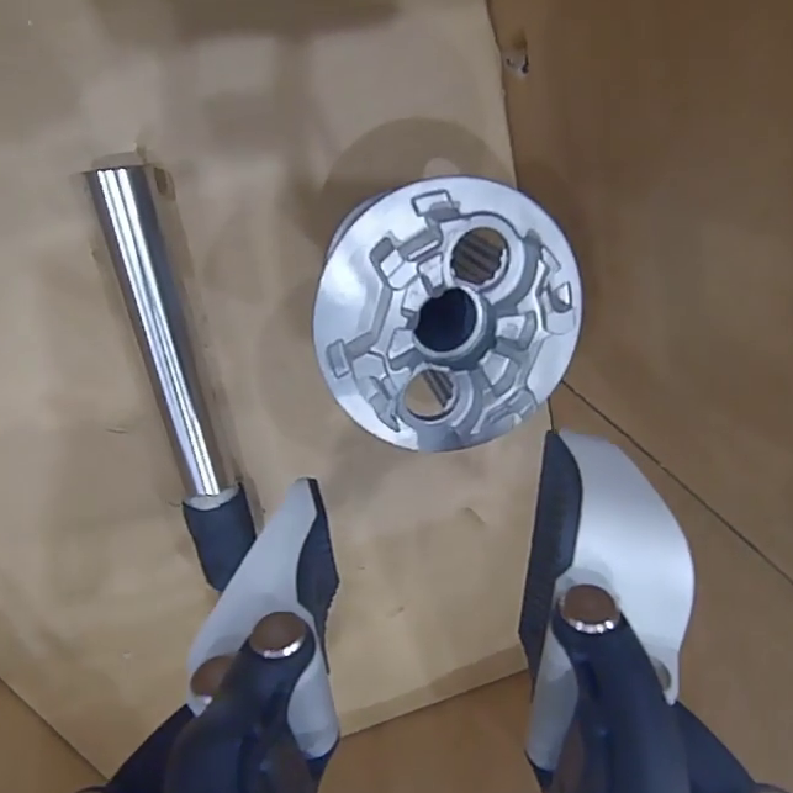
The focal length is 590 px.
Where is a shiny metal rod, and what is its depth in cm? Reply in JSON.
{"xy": [130, 194], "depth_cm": 13.7}
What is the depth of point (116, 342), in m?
0.16
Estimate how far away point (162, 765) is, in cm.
7.8
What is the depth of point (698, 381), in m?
0.12
